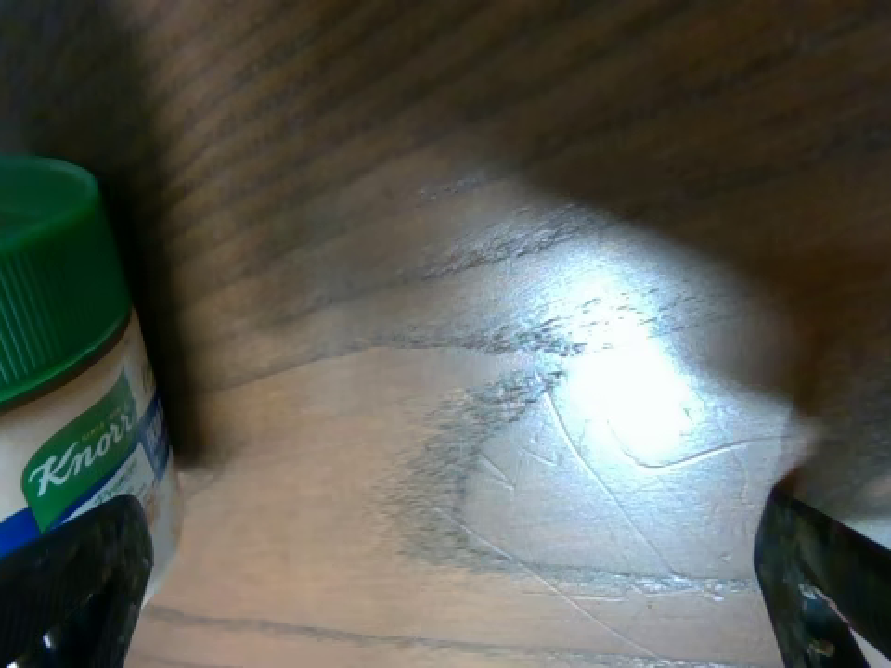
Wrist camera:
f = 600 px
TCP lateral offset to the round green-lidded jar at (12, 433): left 2.4 in
